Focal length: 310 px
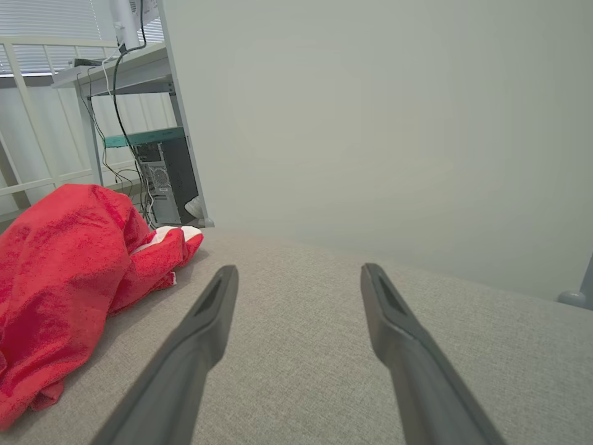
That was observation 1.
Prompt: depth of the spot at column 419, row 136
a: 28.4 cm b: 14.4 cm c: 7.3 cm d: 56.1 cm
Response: d

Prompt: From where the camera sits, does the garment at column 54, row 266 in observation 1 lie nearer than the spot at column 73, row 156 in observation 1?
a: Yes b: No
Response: a

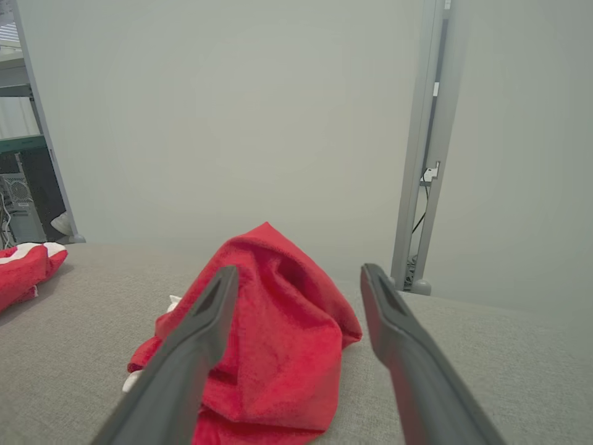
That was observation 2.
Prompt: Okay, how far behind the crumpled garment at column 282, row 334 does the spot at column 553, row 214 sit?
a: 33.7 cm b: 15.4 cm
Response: a

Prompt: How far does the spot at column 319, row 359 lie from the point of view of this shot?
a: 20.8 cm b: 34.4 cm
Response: a

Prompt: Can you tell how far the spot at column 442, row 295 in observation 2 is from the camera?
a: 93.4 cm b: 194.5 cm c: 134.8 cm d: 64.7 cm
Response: d

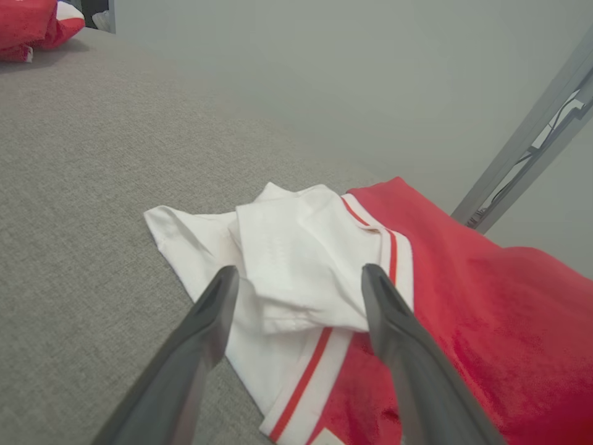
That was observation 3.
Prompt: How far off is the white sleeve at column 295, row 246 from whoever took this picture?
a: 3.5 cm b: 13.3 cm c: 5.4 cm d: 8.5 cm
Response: b

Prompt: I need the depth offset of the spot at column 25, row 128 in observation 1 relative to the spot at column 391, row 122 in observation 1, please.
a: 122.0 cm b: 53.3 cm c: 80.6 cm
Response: a

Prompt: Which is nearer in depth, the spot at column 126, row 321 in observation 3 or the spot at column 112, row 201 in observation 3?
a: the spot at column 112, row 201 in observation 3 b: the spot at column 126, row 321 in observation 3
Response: b

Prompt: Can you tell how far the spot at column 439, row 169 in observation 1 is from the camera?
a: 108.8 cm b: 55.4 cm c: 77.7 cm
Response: b

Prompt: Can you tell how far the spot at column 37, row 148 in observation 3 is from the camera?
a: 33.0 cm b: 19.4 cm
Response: b

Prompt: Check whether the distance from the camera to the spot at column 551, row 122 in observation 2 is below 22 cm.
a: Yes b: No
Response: b

